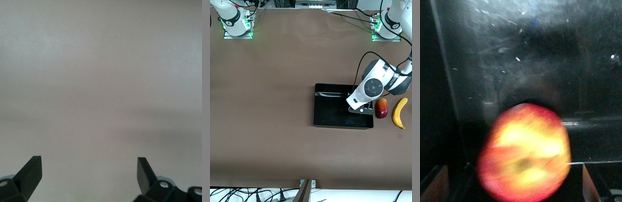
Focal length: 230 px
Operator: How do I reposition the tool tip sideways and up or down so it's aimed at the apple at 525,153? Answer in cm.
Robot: right 0.5; up 0.7
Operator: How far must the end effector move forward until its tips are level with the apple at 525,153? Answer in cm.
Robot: 1.2
